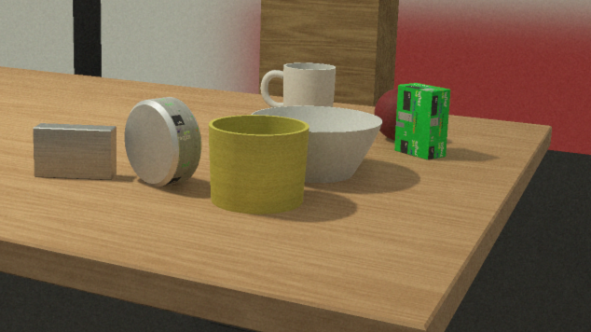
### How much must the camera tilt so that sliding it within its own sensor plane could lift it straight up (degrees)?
15

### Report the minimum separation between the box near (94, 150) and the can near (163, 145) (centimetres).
1.1

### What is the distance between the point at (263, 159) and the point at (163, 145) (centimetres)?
11.3

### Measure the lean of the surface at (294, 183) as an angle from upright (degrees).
3

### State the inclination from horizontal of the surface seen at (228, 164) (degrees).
87

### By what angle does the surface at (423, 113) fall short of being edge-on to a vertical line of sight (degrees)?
0

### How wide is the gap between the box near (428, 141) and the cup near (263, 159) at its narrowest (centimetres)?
21.1

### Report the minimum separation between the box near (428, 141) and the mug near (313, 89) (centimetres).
15.3

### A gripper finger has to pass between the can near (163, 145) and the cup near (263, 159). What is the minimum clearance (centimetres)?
1.6

